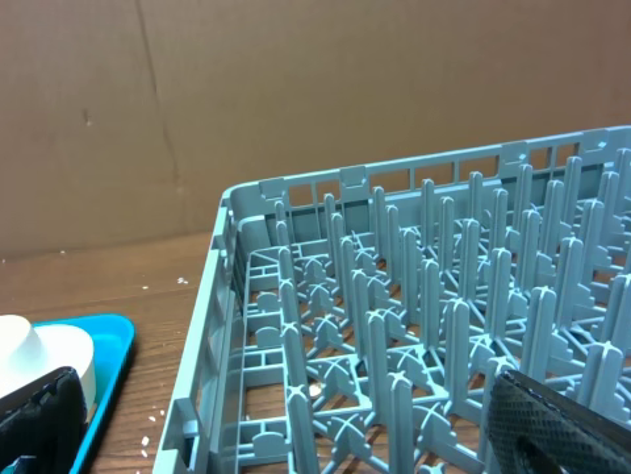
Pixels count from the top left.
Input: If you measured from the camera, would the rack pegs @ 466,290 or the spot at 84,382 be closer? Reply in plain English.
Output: The nearer to the camera, of the rack pegs @ 466,290 and the spot at 84,382, is the spot at 84,382.
